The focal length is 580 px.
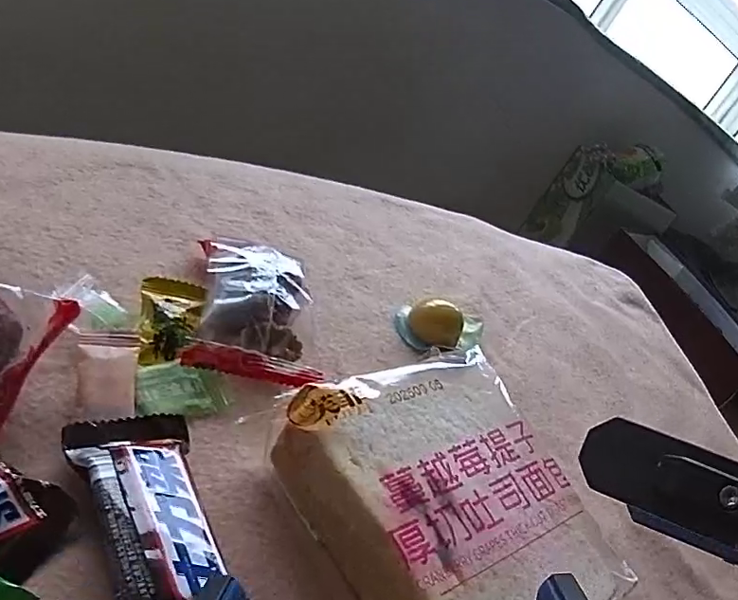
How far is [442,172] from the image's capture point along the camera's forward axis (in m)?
0.92

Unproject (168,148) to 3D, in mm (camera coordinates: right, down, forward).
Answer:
(-270, -216, 749)

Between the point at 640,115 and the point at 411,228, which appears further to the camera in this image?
the point at 640,115

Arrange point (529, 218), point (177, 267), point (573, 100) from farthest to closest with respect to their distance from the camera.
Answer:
point (529, 218) > point (573, 100) > point (177, 267)

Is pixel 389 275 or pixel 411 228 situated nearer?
pixel 389 275

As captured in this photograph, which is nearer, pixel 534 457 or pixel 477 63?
pixel 534 457

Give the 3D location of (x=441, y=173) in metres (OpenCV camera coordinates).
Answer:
(0.114, -0.205, 0.921)

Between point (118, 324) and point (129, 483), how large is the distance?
2.83 inches

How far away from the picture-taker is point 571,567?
6.33 inches

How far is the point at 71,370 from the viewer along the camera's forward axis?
0.19 metres

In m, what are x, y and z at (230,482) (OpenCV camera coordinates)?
(-0.046, 0.058, 0.179)

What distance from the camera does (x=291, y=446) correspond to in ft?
0.56

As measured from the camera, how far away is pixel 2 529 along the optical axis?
123mm

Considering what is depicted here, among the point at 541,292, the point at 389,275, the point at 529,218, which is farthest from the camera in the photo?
the point at 529,218

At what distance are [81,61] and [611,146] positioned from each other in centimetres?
84.3

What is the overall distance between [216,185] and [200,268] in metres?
0.08

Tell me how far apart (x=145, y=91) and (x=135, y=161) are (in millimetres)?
457

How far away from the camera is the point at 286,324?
226 millimetres

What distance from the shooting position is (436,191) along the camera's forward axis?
943mm

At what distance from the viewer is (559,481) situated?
0.18 metres

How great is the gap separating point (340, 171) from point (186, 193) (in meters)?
0.58

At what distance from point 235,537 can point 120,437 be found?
0.05 meters

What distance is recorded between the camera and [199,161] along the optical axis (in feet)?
1.09
